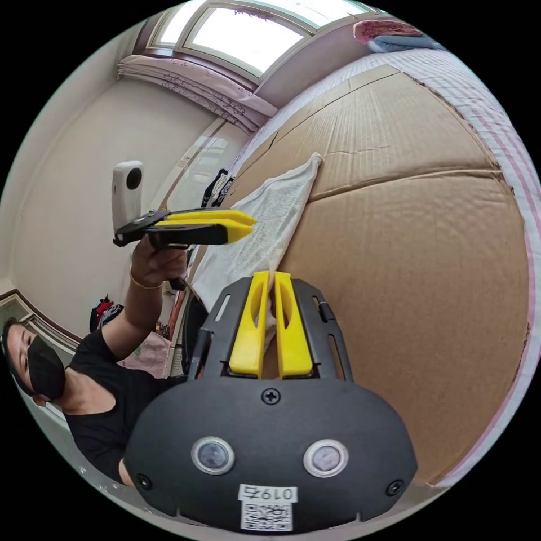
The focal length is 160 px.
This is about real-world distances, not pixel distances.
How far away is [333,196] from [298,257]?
250 mm

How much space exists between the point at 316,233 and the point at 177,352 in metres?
4.017

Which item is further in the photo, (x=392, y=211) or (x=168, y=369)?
(x=168, y=369)

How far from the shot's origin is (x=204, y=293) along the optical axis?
1326 mm

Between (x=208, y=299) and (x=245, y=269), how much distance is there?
22.00 inches

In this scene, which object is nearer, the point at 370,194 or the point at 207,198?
the point at 370,194

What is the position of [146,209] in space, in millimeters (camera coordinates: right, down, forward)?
(-3581, -1964, 3402)

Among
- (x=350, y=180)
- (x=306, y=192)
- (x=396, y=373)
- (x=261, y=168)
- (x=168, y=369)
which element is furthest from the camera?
(x=168, y=369)

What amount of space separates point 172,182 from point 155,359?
5014 mm

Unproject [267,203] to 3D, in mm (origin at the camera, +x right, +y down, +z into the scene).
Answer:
(-13, -413, 810)

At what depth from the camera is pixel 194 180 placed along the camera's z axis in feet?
12.730

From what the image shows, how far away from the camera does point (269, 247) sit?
0.666 metres

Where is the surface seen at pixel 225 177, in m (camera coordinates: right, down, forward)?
(-0.983, -2.180, 2.912)

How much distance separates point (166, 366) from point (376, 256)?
176.14 inches

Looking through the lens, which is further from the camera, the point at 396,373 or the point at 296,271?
the point at 296,271

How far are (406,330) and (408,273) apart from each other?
0.376ft

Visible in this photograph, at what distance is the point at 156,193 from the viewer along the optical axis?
3482 millimetres

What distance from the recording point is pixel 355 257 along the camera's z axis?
359 millimetres

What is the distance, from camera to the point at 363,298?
1.026 ft

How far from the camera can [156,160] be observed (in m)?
3.276

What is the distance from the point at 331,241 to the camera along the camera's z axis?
438 mm

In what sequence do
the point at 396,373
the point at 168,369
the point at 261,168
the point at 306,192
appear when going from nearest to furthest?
the point at 396,373 < the point at 306,192 < the point at 261,168 < the point at 168,369

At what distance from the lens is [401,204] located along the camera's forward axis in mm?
277
